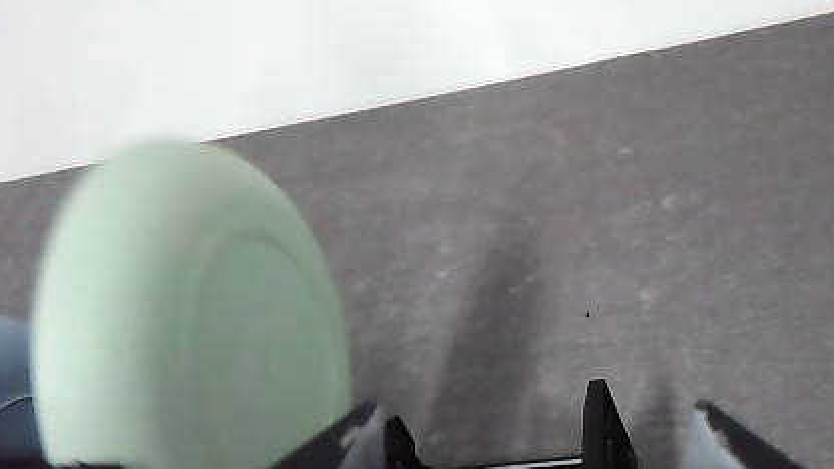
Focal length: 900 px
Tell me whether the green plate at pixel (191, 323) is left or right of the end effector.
Left.
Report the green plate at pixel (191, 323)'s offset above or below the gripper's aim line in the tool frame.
Down by 2.7 inches.
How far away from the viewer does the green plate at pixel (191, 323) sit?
12.6 inches.
